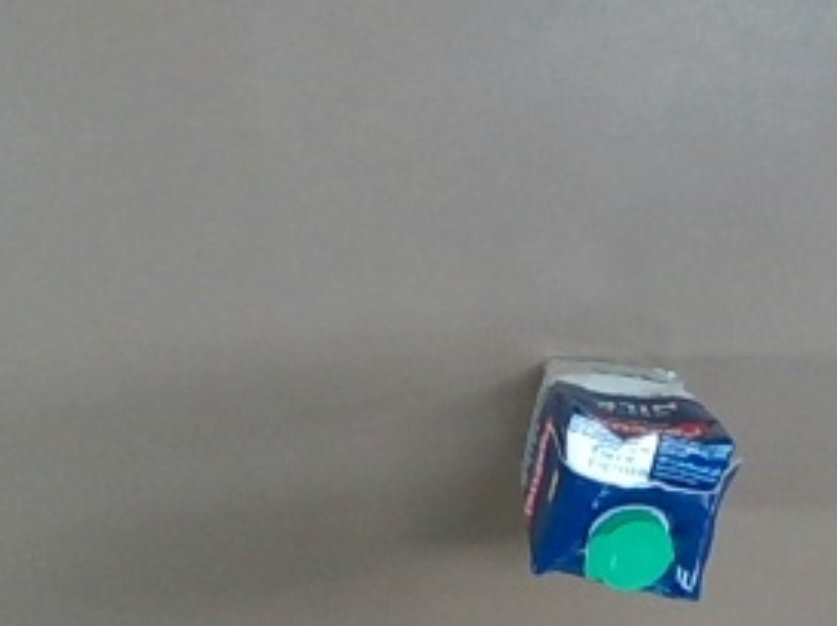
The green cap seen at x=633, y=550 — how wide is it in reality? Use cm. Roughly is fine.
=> 3cm
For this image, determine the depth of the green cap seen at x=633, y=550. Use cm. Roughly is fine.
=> 45cm
